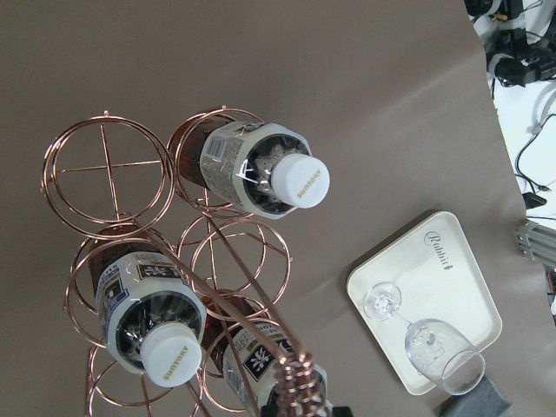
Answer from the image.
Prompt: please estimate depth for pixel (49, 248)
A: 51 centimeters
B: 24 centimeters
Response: A

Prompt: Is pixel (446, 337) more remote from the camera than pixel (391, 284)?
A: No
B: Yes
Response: A

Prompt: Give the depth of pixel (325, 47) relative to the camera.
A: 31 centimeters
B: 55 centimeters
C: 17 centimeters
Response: B

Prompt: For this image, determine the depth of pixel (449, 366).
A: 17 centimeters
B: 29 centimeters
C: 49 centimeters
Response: C

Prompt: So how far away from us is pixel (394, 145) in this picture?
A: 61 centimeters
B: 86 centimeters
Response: A

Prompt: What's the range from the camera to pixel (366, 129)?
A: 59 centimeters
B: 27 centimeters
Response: A

